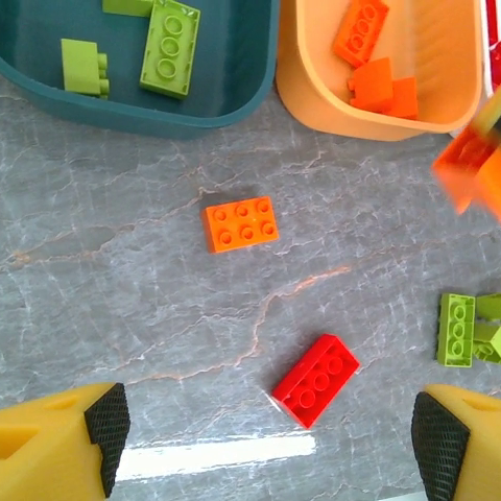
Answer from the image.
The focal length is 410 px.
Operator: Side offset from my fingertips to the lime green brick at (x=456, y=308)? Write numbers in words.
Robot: right one hundred sixty-eight millimetres
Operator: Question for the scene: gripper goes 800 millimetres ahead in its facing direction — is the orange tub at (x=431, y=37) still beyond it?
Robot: no
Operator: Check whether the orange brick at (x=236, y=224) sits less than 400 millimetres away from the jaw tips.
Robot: yes
